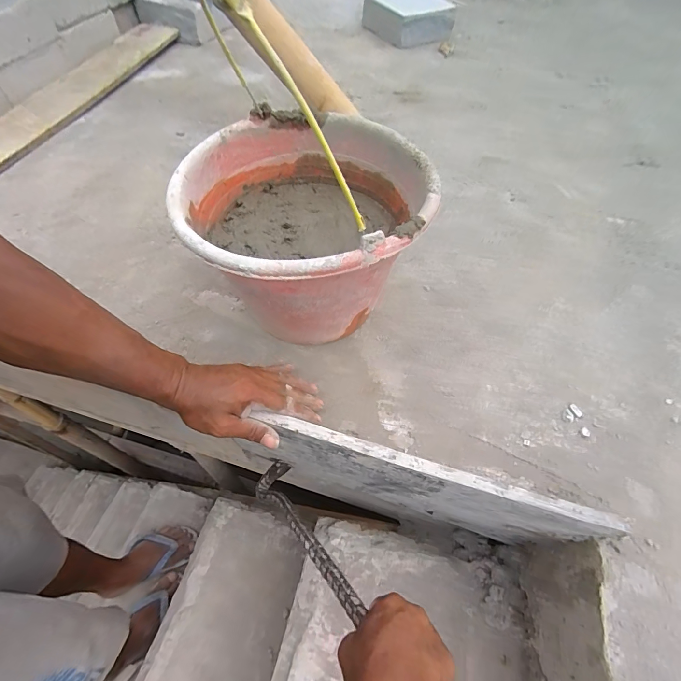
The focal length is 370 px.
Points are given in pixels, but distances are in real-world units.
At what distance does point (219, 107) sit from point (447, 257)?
640mm

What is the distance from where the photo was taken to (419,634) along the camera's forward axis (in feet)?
0.996

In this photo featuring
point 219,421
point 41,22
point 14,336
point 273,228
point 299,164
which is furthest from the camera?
point 41,22

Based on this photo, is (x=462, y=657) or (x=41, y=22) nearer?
(x=462, y=657)

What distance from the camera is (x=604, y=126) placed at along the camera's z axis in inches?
32.73

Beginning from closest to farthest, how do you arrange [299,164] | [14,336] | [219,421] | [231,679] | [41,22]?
[14,336]
[219,421]
[299,164]
[231,679]
[41,22]

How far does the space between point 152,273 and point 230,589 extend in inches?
24.35

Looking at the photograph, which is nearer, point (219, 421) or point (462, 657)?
point (219, 421)

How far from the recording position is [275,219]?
17.69 inches

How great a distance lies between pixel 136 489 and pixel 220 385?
118.4 centimetres

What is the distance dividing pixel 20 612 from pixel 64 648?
8.5 centimetres

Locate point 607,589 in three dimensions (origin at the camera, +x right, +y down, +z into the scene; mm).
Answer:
(261, 243, 356)

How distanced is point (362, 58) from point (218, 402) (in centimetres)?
112.9

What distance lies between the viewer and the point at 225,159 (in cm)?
43.9

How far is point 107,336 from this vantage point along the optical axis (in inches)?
12.66

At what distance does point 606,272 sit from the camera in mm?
605

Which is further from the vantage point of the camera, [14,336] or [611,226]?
[611,226]

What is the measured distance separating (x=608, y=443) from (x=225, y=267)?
1.594 ft

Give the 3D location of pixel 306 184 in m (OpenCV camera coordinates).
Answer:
(-0.048, -0.221, 0.519)

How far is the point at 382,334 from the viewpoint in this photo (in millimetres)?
523

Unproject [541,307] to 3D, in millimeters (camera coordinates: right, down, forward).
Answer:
(306, -50, 557)

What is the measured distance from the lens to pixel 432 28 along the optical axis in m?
1.064

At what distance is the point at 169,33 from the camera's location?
1016 millimetres
